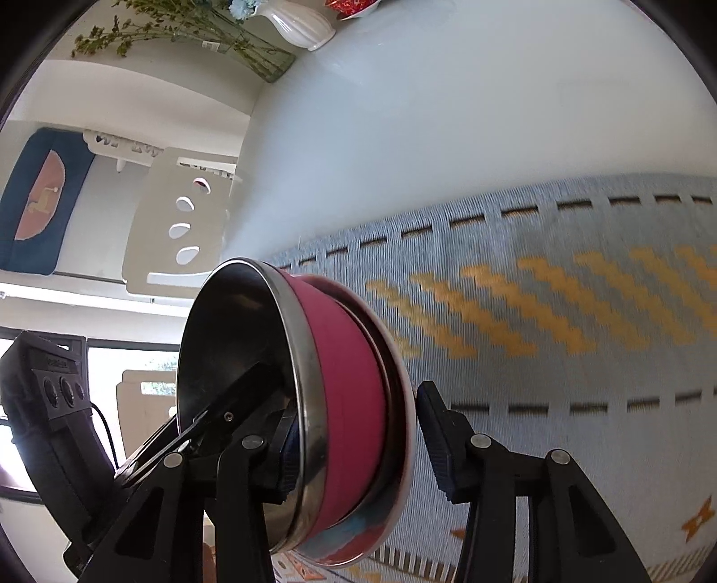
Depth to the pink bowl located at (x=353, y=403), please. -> 8.5 cm
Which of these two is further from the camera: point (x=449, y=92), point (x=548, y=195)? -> Point (x=449, y=92)
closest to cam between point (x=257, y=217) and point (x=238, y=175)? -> Point (x=257, y=217)
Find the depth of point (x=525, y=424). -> 14.3 cm
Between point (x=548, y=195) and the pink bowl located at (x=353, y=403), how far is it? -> 17.7 cm
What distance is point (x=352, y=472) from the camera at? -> 8.1 cm
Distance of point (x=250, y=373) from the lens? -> 13.3 cm
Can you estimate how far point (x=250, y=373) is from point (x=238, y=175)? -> 45.6 cm
